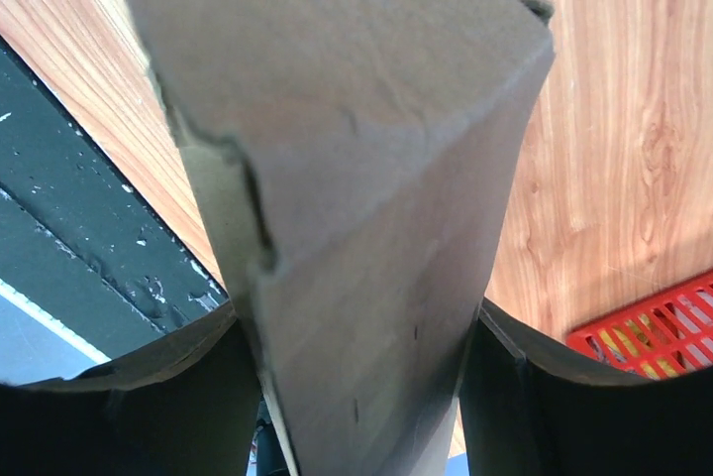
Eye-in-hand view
Question: how far is the basket at (711,319) off the gripper centerline, left or right? (Unit: inches) Leave out the unit. Use signs: + is right.
Answer: +13.5

Question: How far forward, along the gripper's axis, is the basket at (711,319) from the tips of the jaws? (Unit: inches) Leave out the unit.
Answer: 4.6

